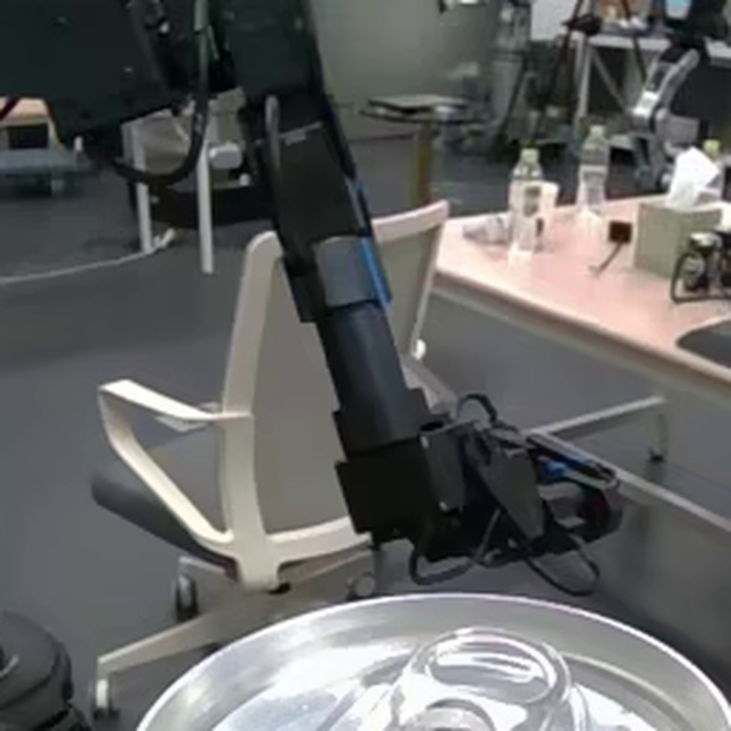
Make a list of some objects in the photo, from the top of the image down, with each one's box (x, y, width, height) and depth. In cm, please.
1. clear plastic bottle: [577, 123, 34, 108]; 264.7 cm
2. clear plastic bottle: [508, 146, 35, 114]; 230.1 cm
3. tissue box: [634, 200, 88, 83]; 215.7 cm
4. beige office chair: [91, 203, 357, 511]; 174.0 cm

